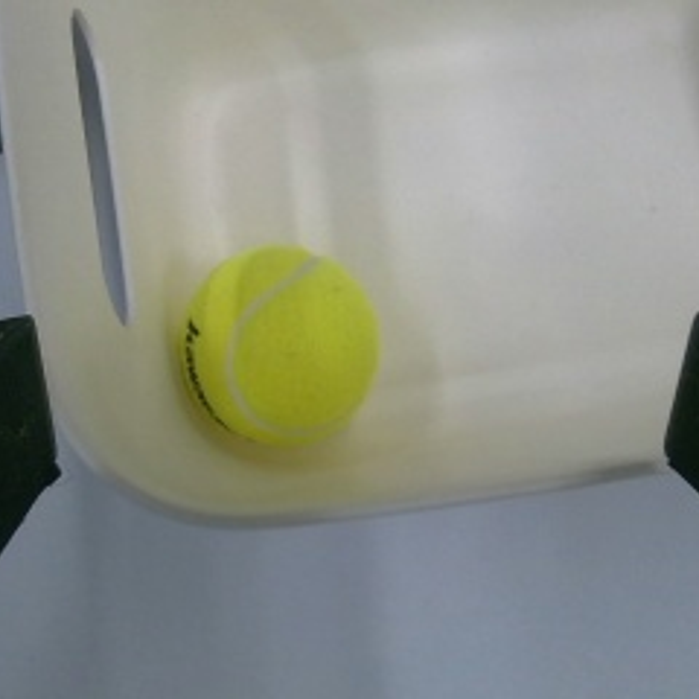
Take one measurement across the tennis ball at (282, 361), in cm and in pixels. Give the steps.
Actual span ≈ 6.6 cm
Edge pixels: (282, 246), (282, 447)
Apparent span = 447 − 246 = 201 px
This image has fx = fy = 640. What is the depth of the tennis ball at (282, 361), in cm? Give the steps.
Distance from the camera = focal length × actual span ÷ apparent span = 640 × 6.6 ÷ 201 = 21.0 cm
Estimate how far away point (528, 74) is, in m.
0.27
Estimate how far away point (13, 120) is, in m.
0.12
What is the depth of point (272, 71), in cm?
27.0
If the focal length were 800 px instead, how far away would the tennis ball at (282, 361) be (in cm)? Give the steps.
Distance from the camera = focal length × actual span ÷ apparent span = 800 × 6.6 ÷ 201 = 26.3 cm
